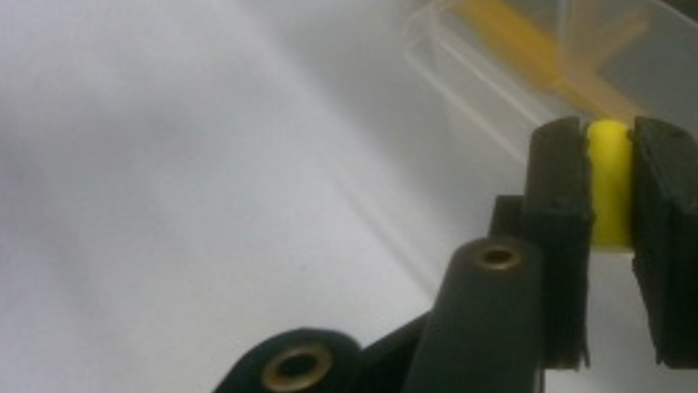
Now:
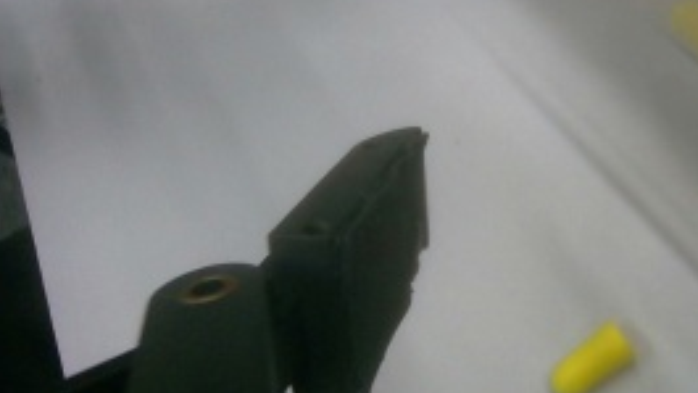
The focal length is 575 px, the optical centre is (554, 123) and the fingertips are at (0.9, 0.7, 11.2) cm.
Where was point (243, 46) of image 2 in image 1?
[98, 186]
